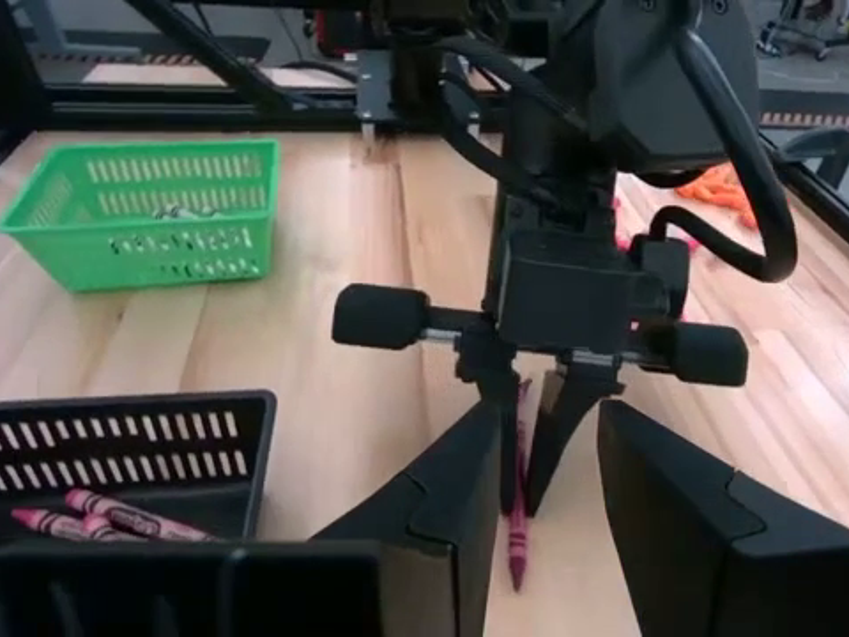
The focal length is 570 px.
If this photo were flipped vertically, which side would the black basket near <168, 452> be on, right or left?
Left
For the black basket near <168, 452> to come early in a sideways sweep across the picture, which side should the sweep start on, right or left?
Left
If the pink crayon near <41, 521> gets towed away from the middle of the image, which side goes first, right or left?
Left
